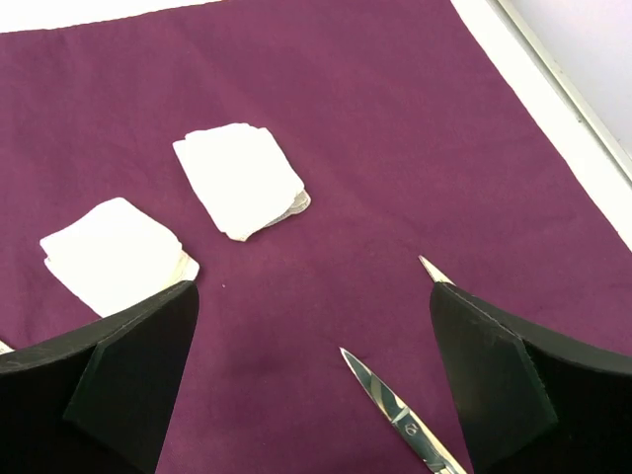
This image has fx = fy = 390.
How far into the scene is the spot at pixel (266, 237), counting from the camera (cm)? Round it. Somewhere near 22cm.
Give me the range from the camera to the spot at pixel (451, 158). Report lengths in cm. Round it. The camera is 24cm from the spot at pixel (451, 158).
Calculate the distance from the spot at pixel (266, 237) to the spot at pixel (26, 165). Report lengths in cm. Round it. 16cm or so.
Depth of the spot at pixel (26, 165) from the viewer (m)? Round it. Maybe 0.24m.
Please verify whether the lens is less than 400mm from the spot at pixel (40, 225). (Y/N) Y
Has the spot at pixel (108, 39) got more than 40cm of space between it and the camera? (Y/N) N
